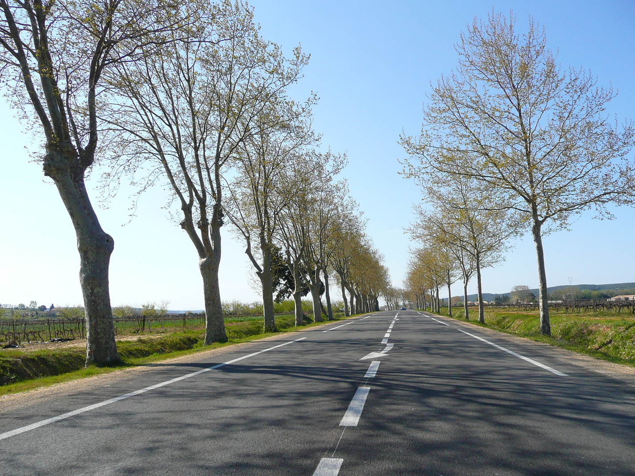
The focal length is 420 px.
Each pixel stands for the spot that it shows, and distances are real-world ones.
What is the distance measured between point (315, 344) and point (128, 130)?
1097 cm

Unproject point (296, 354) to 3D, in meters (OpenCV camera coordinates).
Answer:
(-0.47, 2.68, 9.61)

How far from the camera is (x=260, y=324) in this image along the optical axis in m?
29.9

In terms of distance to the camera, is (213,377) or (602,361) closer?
(213,377)

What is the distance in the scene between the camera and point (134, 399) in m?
5.33

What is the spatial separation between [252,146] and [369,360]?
1847 cm

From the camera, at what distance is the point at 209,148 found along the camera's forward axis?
60.5ft

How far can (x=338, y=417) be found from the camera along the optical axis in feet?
14.0

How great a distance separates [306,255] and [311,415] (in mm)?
33293

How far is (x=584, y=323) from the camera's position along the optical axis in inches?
732

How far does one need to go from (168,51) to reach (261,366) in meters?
12.2

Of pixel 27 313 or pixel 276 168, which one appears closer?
pixel 276 168

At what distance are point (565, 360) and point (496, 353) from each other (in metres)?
1.37

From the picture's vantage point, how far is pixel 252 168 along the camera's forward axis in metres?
23.4

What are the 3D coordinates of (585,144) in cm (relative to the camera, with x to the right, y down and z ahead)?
(1034, -361, 1576)

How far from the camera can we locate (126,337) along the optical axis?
22044mm

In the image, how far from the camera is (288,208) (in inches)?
1152

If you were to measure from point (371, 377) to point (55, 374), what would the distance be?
9.76 metres

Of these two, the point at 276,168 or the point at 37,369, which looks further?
the point at 276,168

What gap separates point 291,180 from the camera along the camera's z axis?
28450mm

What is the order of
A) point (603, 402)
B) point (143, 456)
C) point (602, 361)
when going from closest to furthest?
1. point (143, 456)
2. point (603, 402)
3. point (602, 361)

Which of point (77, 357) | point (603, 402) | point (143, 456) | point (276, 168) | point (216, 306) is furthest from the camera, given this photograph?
point (276, 168)

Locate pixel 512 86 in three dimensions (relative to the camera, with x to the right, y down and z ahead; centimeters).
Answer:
(827, -639, 1739)
